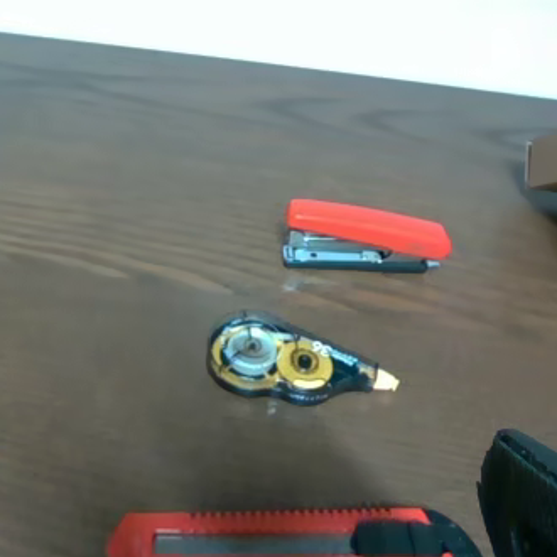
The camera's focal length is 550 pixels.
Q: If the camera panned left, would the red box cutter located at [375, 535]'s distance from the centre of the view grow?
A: Yes.
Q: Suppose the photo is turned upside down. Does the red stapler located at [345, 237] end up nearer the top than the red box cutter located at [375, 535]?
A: No.
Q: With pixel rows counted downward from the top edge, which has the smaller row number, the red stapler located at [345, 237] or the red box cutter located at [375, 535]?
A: The red stapler.
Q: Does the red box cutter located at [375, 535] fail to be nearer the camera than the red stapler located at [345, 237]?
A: No.
